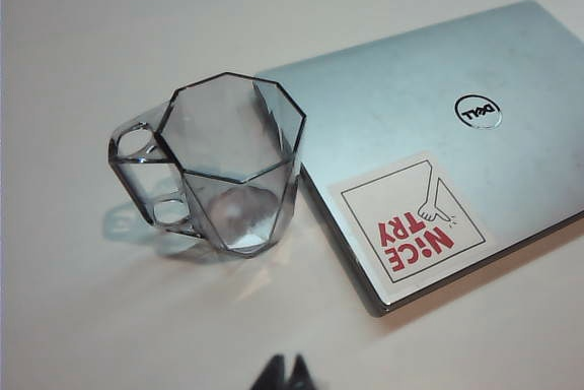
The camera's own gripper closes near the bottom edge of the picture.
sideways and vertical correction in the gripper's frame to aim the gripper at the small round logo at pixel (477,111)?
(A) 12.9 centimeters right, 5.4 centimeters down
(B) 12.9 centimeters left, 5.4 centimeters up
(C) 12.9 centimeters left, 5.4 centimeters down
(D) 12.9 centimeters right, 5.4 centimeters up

A

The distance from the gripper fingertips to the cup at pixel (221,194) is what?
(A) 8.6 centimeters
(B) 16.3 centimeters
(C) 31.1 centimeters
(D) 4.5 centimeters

B

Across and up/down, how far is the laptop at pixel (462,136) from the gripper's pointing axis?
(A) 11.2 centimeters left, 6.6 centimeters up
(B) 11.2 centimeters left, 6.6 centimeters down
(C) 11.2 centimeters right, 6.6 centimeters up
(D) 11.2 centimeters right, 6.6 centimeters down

D

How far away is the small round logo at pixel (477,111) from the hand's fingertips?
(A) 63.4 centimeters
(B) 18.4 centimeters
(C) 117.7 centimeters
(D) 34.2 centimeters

D

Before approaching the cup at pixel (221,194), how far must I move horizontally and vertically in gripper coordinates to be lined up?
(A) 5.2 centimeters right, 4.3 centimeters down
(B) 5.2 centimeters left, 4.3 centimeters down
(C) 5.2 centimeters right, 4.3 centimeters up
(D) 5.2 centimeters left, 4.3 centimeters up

B

